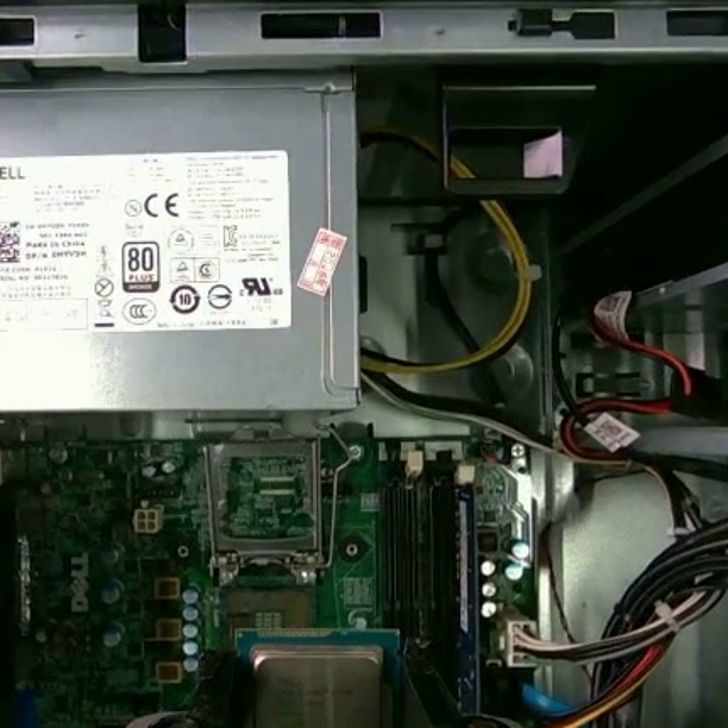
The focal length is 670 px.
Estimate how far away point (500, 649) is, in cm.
27.5
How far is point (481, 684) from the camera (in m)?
0.276
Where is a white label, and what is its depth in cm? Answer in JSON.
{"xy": [77, 256], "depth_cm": 15.9}
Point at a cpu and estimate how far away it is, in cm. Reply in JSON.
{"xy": [317, 711], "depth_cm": 14.9}
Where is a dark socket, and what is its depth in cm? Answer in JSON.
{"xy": [264, 500], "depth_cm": 29.7}
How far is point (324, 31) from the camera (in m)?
0.150
